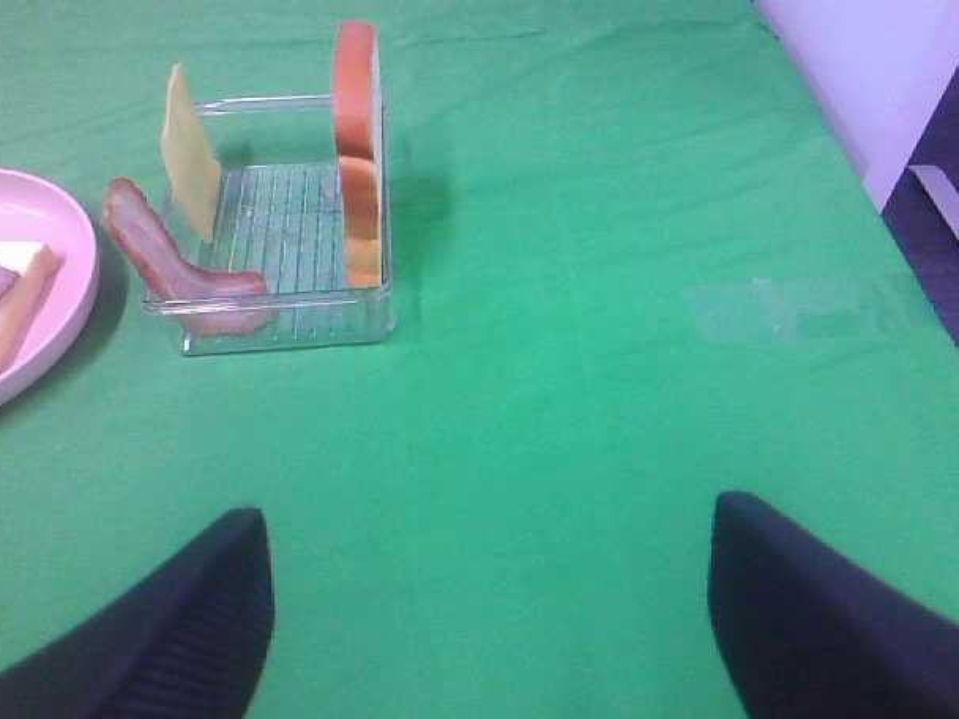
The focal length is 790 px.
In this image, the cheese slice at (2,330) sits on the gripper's left.
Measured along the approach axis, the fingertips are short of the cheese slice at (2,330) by 0.32 m.
